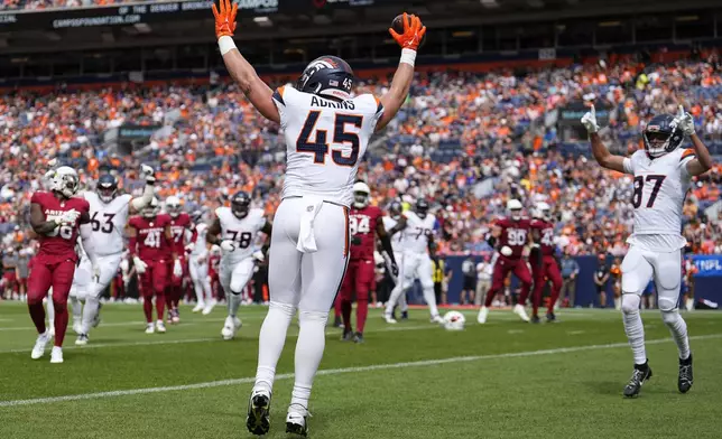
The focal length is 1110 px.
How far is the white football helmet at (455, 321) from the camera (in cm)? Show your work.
Edges: (442, 320), (465, 320)
Physical size ≈ 34.5 cm
Size in the image = 465 - 442 = 23 px
Distance from the camera = focal length * physical size / size in the image = 1110 * 34.5 / 23 = 1665.0 cm
